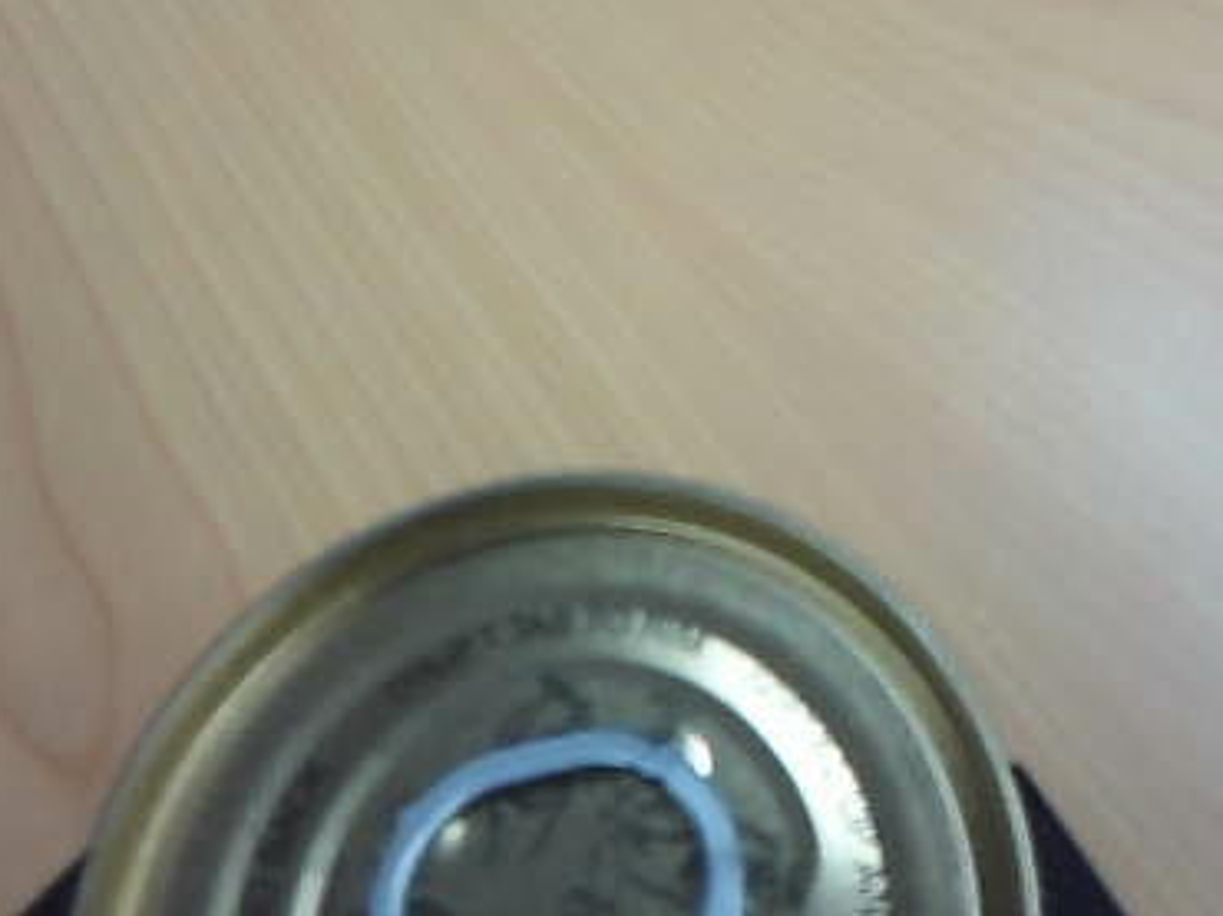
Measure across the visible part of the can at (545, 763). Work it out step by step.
Real size: about 5.3 cm
Edges: (130, 763), (1006, 763)
Size in the image = 1006 - 130 = 876 px
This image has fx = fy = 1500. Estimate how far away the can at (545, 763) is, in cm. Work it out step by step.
Distance from the camera = focal length * real size / size in the image = 1500 * 5.3 / 876 = 9.1 cm
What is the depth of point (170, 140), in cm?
24.7
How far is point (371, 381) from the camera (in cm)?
21.3
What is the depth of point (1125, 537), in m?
0.187
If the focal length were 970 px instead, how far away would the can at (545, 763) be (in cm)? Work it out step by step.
Distance from the camera = focal length * real size / size in the image = 970 * 5.3 / 876 = 5.9 cm
